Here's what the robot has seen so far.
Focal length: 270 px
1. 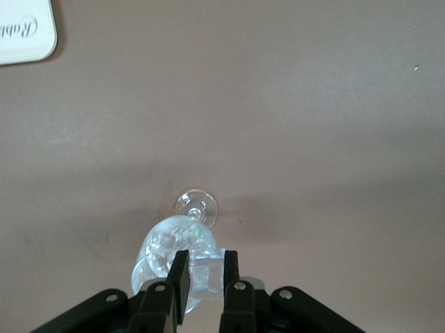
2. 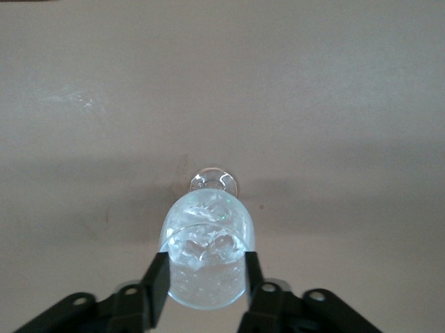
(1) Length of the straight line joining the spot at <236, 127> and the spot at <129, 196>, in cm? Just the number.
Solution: 17.8
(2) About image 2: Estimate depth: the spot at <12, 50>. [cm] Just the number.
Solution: 34.8
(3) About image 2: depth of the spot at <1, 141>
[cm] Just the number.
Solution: 36.7
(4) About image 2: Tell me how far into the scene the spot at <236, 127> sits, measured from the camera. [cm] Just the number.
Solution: 36.0
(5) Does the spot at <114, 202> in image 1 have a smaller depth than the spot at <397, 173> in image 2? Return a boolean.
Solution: False
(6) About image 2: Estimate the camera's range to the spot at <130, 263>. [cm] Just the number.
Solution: 39.4
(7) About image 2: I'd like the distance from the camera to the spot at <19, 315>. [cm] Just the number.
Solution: 41.2
